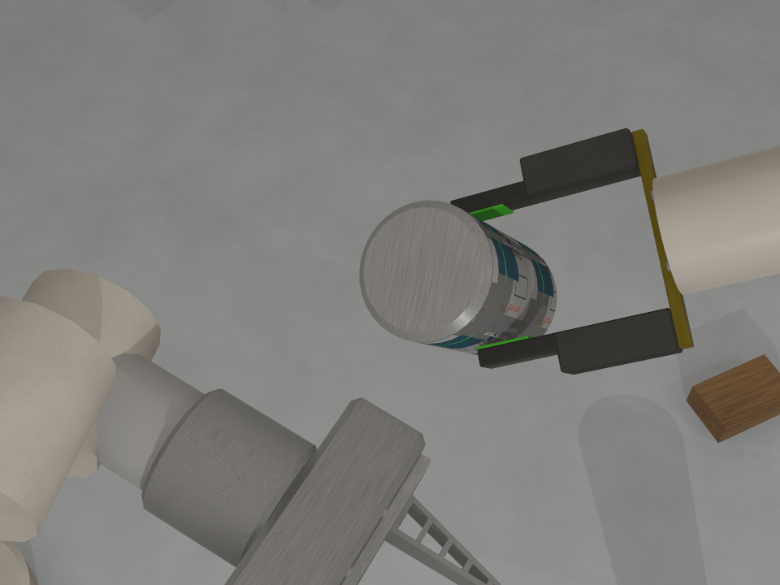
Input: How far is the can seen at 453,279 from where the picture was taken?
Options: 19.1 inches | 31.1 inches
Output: 19.1 inches
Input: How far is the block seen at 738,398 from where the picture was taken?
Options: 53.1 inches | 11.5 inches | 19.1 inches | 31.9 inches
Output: 31.9 inches
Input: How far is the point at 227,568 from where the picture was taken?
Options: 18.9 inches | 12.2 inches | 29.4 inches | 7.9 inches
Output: 29.4 inches
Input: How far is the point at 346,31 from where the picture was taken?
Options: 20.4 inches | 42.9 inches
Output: 42.9 inches
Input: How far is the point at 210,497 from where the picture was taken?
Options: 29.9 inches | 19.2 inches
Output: 19.2 inches
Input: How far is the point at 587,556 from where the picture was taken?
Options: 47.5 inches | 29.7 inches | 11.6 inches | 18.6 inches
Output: 29.7 inches
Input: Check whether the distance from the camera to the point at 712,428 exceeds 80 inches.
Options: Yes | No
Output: No
